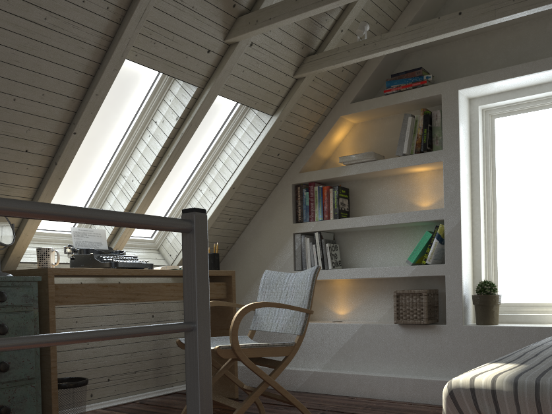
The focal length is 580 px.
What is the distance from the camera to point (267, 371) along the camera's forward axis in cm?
386

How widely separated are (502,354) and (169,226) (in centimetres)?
268

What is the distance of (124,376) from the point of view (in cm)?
349

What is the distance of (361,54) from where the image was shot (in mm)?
3179

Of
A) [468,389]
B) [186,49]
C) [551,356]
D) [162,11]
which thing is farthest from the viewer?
[186,49]

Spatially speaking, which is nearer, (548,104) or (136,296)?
(136,296)

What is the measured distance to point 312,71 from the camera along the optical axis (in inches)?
132

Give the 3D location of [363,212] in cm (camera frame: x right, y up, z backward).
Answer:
(58, -4, -389)

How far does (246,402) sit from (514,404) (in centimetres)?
136

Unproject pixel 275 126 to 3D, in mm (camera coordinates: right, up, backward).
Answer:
(-5, 470, -3547)

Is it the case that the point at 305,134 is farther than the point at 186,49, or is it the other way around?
the point at 305,134

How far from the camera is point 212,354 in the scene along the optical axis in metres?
3.63

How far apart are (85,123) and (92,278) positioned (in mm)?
1092

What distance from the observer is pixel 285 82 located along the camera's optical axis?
134 inches

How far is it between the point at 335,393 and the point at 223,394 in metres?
0.71

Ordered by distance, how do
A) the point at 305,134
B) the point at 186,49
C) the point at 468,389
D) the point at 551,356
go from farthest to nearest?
the point at 305,134 → the point at 186,49 → the point at 551,356 → the point at 468,389

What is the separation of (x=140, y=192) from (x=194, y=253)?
237 centimetres

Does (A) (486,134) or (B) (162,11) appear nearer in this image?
(B) (162,11)

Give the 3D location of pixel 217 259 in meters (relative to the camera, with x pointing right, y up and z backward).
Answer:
(-0.37, -0.32, -3.60)

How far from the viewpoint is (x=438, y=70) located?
371 cm

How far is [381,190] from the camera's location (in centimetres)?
383

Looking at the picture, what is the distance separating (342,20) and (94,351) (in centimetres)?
233

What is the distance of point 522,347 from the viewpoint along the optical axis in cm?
303
